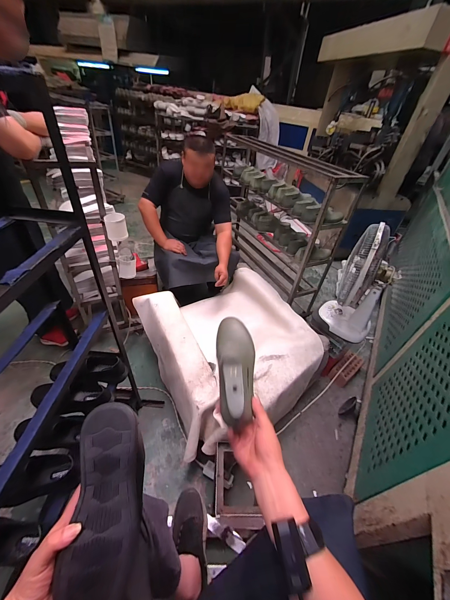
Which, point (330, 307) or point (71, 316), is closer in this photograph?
point (330, 307)

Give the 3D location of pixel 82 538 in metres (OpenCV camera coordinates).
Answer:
(-0.195, 0.327, 0.335)

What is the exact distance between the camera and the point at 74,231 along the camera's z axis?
0.62 meters

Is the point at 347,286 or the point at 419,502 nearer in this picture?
the point at 419,502

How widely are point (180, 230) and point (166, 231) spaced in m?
0.10

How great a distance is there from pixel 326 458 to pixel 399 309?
93.4cm

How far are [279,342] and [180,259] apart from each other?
76.8 centimetres

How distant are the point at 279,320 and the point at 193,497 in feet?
3.00

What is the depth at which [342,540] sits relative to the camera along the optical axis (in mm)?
425

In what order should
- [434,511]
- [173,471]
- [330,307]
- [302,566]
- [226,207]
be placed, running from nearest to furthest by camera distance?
[302,566]
[434,511]
[173,471]
[330,307]
[226,207]

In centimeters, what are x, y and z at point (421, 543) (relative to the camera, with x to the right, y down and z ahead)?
(50.6, 62.8, 63.1)

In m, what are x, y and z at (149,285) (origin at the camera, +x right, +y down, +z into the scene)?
(-0.511, -0.100, 1.654)

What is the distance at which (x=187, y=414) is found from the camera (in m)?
1.06

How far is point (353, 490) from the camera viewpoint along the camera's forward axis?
3.020 feet

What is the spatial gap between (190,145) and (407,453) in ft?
5.29

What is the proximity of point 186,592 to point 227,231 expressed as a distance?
1.48 metres

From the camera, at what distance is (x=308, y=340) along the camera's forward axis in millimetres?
1286

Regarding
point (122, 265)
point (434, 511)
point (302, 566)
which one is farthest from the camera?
point (122, 265)

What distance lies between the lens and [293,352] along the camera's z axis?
1213 mm

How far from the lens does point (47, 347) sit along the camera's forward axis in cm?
146.7

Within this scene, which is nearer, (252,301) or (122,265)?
(122,265)

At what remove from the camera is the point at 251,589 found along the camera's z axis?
44.1cm

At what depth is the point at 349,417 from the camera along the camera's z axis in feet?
4.47
